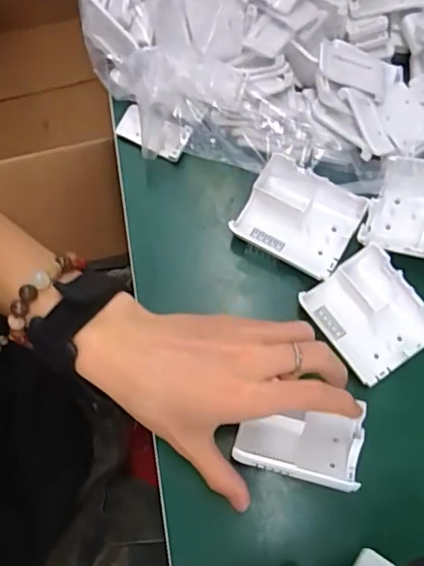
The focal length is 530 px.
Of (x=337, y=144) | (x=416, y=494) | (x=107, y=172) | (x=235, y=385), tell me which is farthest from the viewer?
(x=107, y=172)

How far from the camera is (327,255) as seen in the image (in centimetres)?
39.0

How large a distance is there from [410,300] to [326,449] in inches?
4.68

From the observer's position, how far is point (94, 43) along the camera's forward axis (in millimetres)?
439

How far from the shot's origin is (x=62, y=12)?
1.393 m

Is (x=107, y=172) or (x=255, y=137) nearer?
(x=255, y=137)

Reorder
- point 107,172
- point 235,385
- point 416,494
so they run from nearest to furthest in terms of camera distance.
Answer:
point 235,385 < point 416,494 < point 107,172

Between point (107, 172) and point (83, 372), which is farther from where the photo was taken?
point (107, 172)

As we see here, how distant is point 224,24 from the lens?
0.405m

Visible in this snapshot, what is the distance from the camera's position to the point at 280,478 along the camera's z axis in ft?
1.146

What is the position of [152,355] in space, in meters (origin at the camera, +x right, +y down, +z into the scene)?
(-0.033, 0.041, 0.288)

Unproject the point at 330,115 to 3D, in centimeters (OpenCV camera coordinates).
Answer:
(8.5, -11.6, 40.0)

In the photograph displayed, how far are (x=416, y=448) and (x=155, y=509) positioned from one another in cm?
25.9

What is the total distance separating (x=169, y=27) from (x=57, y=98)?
1078 millimetres

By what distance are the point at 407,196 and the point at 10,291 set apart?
0.920ft

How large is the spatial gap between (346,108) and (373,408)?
8.59 inches

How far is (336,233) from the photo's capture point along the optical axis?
39.5cm

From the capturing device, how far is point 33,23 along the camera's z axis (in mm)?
1411

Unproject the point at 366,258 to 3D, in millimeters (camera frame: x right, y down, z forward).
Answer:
(109, -15, 375)

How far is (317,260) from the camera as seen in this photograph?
390 mm

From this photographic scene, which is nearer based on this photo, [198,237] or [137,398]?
[137,398]

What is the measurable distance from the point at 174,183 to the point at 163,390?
186mm

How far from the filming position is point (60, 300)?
29.8cm
